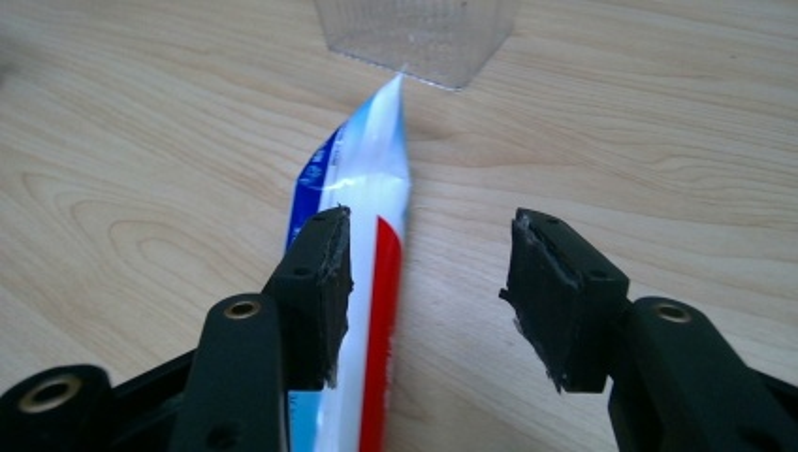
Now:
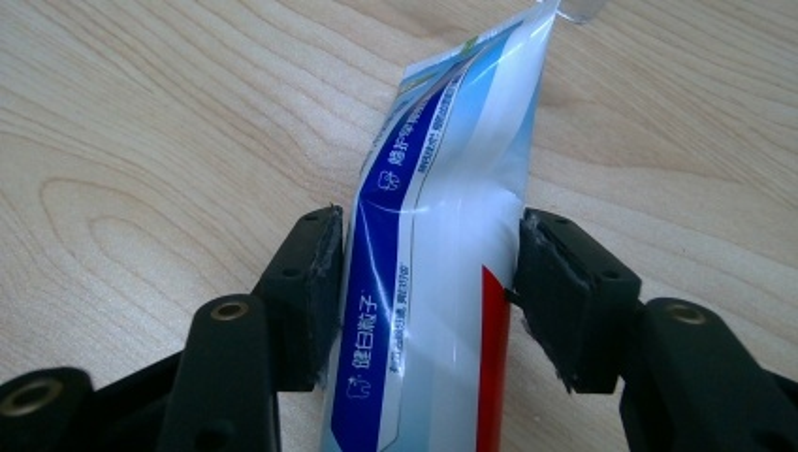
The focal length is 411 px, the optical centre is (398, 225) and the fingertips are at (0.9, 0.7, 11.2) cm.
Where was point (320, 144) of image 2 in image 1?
[287, 180]
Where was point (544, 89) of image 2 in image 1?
[434, 130]
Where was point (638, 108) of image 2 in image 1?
[500, 131]
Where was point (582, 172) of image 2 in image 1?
[463, 173]
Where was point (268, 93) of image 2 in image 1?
[254, 157]
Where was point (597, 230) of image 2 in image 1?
[475, 205]
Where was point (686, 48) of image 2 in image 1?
[530, 94]
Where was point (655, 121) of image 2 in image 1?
[513, 137]
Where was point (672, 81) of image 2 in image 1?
[523, 114]
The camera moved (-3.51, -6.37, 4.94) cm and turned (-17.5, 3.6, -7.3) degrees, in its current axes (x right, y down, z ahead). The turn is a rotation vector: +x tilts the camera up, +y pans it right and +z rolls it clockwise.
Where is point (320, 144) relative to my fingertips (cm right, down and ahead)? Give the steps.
Same point in image 1: (287, 180)
Lens distortion: small
Without the rotation = (287, 180) rotated by (17.5, -3.6, 7.3) degrees = (263, 24)
Shift in y = 24 - 144 = -120 px
Pixels from centre = 24 - 225 = -201 px
Depth = (focal length * move down - pixels from centre * move ahead) / shift = (411 * (-6.37) - (-201) * 4.94) / (-120) = (-2618.07 - (-992.94)) / (-120) = -1625.13 / (-120) = 13.5 cm
Right of the camera = (x - centre x) * depth / focal length = (320 - 398) * 13.5 / 411 = -2.6 cm
Down from the camera = (y - centre y) * depth / focal length = (144 - 225) * 13.5 / 411 = -2.7 cm
Offset = (right, down, depth) - fingertips = (-2.6, -2.7, 13.5) - (0.9, 0.7, 11.2) = (-3.5, -3.4, 2.3) cm
Between the fingers? no
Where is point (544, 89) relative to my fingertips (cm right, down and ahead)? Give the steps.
Same point in image 1: (434, 130)
Lens distortion: small
Without the rotation = (434, 130) rotated by (17.5, -3.6, 7.3) degrees = (433, -11)
Shift in x = 433 - 544 = -111 px
Pixels from centre = 433 - 398 = 35 px
Depth = (focal length * move right - pixels from centre * move ahead) / shift = (411 * (-3.51) - 35 * 4.94) / (-111) = (-1442.61 - 172.9) / (-111) = -1615.51 / (-111) = 14.6 cm
Right of the camera = (x - centre x) * depth / focal length = (544 - 398) * 14.6 / 411 = 5.2 cm
Down from the camera = (y - centre y) * depth / focal length = (89 - 225) * 14.6 / 411 = -4.8 cm
Offset = (right, down, depth) - fingertips = (5.2, -4.8, 14.6) - (0.9, 0.7, 11.2) = (4.3, -5.5, 3.4) cm
Between the fingers? no
